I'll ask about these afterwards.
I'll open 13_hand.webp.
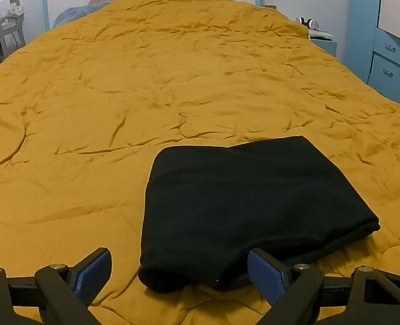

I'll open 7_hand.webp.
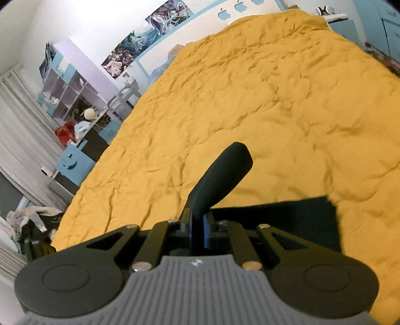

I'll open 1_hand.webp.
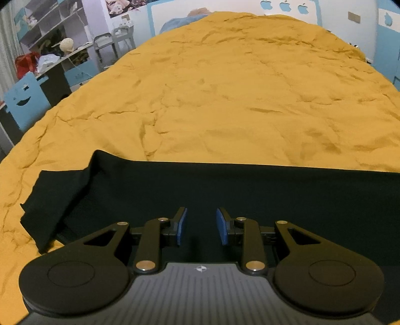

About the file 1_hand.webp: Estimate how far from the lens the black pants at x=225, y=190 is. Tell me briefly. It's roughly 22.1 centimetres from the lens.
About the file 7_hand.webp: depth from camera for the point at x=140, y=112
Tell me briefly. Roughly 113.7 centimetres.
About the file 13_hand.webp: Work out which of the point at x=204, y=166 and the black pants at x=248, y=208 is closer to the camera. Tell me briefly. The black pants at x=248, y=208 is closest.
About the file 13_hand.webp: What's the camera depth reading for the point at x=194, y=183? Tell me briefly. 30.7 centimetres, roughly.
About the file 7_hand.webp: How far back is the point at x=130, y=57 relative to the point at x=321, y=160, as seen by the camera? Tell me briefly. Just about 140.4 centimetres.
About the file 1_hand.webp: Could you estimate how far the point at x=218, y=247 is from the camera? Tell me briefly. About 17.1 centimetres from the camera.
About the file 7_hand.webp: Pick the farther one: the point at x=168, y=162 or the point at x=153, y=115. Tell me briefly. It's the point at x=153, y=115.
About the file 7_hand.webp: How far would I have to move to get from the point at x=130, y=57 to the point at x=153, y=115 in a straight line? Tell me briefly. My estimate is 115.5 centimetres.
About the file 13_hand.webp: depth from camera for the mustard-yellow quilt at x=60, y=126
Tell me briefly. 56.1 centimetres or so.
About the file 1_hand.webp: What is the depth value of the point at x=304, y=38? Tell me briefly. The camera is 77.2 centimetres from the point at x=304, y=38.
